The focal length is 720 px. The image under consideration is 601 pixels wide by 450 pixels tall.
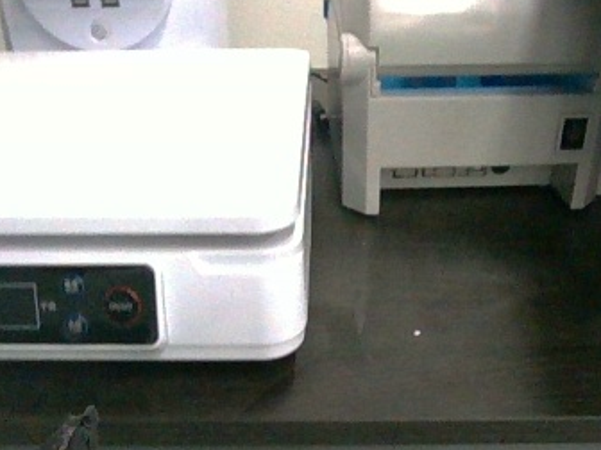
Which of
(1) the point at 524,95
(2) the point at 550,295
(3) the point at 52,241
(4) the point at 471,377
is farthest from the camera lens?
(1) the point at 524,95

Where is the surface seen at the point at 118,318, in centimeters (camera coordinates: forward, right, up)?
(31.1, -7.8, -4.1)

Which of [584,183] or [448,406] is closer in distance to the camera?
[448,406]

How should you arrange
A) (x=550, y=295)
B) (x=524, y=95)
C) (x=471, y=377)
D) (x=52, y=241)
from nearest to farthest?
(x=52, y=241) → (x=471, y=377) → (x=550, y=295) → (x=524, y=95)

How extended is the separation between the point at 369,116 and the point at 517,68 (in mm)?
96

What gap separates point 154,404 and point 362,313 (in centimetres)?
12.6

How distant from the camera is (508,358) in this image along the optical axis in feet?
1.160

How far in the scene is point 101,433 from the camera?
12.48 inches

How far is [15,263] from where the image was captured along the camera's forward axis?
307 mm

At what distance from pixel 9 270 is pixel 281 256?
0.115 m

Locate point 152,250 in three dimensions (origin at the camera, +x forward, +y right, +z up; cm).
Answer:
(30.7, -6.2, -1.1)

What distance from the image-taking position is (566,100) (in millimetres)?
455

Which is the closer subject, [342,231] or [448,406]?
[448,406]

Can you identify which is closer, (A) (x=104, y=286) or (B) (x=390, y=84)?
(A) (x=104, y=286)

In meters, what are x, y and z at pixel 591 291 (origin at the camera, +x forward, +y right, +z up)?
(0.408, 0.166, -0.039)

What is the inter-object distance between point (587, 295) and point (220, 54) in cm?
31.0

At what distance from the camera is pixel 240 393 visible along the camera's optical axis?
0.332 metres

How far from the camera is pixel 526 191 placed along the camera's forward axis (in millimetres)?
526

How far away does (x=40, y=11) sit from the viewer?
60.8 cm

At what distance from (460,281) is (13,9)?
445 mm

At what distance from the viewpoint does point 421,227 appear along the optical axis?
18.98 inches

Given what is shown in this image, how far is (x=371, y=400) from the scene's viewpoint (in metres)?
0.327

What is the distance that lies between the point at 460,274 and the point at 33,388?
9.60 inches
